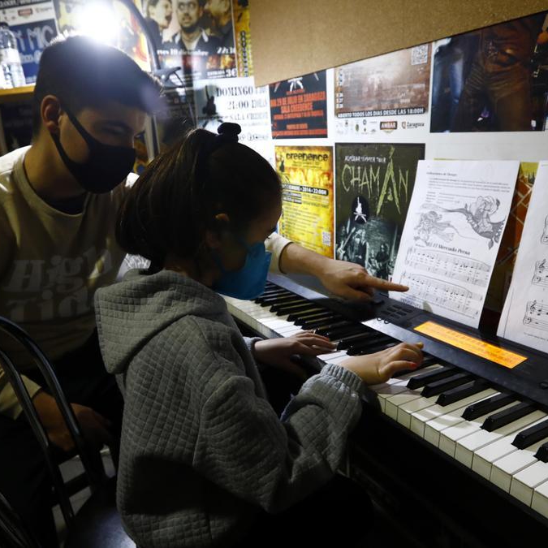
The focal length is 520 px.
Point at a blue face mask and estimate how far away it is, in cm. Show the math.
Location: (244, 275)
Opposite edges: (224, 295), (265, 247)
Apparent span = √((265 − 224)² + (295 − 247)²) = 63 px
Real span ≈ 8.4 cm
Distance = focal length × real span / apparent span = 520 × 8.4 / 63 = 69.3 cm
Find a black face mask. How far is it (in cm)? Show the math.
Location: (97, 161)
Opposite edges: (51, 132), (123, 179)
Apparent span = √((123 − 51)² + (179 − 132)²) = 86 px
Real span ≈ 14.7 cm
Distance = focal length × real span / apparent span = 520 × 14.7 / 86 = 88.9 cm
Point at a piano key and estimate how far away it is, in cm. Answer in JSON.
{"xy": [542, 472], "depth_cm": 50.6}
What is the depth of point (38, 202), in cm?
89.2
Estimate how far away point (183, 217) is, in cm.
58.4
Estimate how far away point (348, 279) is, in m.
0.919
